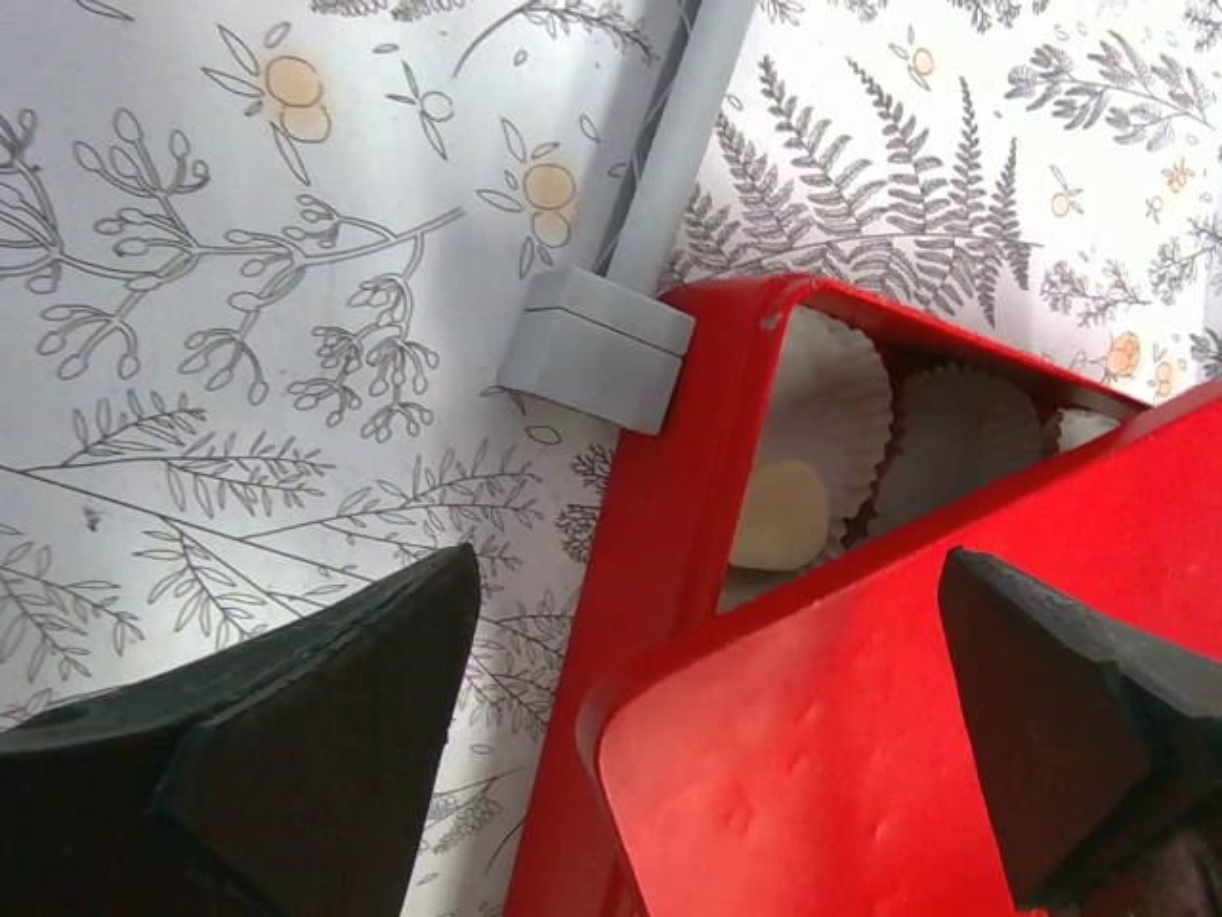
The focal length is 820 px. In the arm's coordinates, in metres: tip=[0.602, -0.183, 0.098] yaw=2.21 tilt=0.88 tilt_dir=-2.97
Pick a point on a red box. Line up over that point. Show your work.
Red box: at (1137, 564)
Where the gripper would land: (572, 508)
Offset right in the picture ≈ 0.119 m
Offset up in the picture ≈ -0.011 m
Picture right, in the arm's axes = (cos(yaw), sin(yaw)) = (cos(2.21), sin(2.21)) = (-0.597, 0.803)
Picture up, in the arm's axes = (-sin(yaw), cos(yaw)) = (-0.803, -0.597)
Move = offset right * picture right + offset up * picture up = 0.119 * (-0.597, 0.803) + (-0.011) * (-0.803, -0.597) = (-0.062, 0.102) m
Target = tip + move = (0.602, -0.183) + (-0.062, 0.102) = (0.540, -0.081) m
Length of the move = sqrt((-0.062)^2 + 0.102^2) = 0.119 m
Lined up to begin with (within 0.02 m)? 0.119 >= 0.02, so no
